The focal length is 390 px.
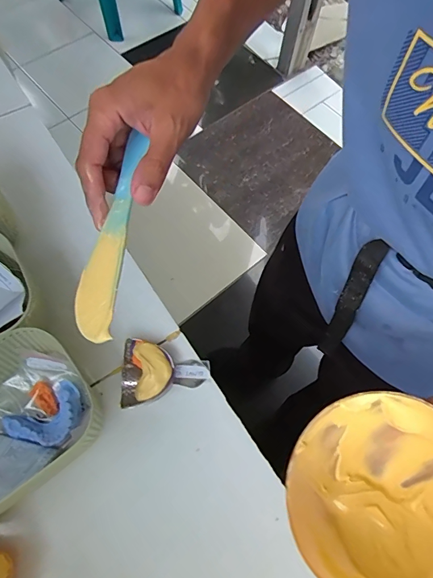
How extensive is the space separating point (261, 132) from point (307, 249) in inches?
51.11

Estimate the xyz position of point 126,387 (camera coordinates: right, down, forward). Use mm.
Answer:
(-92, 101, 402)

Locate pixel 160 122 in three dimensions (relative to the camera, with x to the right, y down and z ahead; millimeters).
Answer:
(-39, -115, 272)

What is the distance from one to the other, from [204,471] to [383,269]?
257mm

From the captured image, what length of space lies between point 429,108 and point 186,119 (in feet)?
0.49

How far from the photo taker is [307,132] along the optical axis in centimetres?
168.1

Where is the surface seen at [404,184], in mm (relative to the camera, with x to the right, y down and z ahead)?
(123, -69, 258)

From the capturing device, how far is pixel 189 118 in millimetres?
275

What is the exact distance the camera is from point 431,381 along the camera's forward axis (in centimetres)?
44.7

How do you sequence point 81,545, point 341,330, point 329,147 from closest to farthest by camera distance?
point 81,545, point 341,330, point 329,147

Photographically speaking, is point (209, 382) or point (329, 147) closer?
point (209, 382)

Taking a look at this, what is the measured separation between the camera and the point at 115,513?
35.5 cm

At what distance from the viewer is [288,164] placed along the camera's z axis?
1.59 metres

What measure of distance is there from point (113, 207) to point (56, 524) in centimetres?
27.8

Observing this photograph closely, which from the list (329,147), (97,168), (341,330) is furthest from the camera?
(329,147)

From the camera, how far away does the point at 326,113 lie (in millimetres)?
1741

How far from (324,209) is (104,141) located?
26.6cm

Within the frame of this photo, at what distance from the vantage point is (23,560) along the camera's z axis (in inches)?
13.02

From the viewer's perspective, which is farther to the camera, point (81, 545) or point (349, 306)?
point (349, 306)

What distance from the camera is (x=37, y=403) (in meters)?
0.38

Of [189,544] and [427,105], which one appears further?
[189,544]

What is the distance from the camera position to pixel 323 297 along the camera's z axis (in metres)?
0.50

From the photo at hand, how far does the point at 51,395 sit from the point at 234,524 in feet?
0.70
